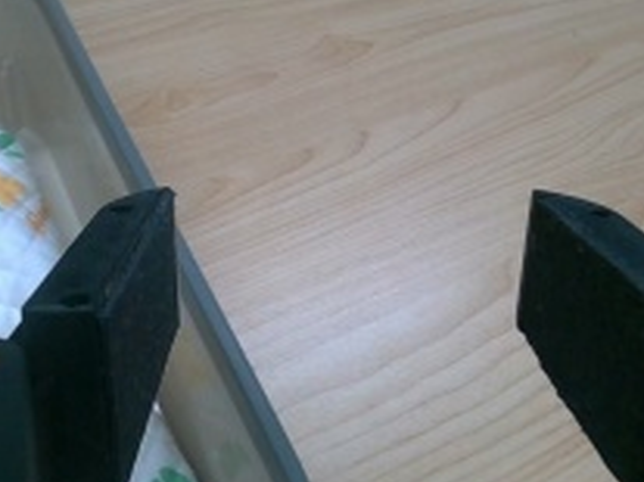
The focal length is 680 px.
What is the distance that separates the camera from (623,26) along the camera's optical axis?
0.453 metres

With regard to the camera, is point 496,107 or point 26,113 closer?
point 26,113

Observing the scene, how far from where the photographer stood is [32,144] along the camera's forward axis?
0.975ft

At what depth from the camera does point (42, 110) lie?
284 millimetres

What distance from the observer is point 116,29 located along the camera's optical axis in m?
0.361

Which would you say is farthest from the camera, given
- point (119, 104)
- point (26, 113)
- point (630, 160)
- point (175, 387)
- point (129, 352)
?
point (630, 160)

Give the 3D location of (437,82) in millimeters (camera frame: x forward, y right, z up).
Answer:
(382, 64, 90)

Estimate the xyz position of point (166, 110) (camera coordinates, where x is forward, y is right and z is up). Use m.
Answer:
(0.332, -0.078, 0.066)

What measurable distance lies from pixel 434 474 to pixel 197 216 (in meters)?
0.142

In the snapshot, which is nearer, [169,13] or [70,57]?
[70,57]

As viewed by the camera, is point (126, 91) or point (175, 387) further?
point (126, 91)

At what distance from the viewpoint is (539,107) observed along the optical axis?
38.4cm

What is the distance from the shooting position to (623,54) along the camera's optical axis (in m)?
0.432

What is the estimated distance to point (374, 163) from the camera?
0.335 metres

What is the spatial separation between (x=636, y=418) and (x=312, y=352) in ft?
0.642

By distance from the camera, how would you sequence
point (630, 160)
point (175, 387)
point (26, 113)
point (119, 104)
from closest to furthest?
point (175, 387) < point (26, 113) < point (119, 104) < point (630, 160)

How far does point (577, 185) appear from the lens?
351 mm

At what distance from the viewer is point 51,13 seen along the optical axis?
22.9cm

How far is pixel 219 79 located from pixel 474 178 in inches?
5.59

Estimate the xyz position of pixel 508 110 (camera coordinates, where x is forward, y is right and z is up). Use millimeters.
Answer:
(378, 103, 73)

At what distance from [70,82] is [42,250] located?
6.0 cm

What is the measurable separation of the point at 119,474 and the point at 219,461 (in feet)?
0.396

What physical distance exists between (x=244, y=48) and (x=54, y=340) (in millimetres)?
324
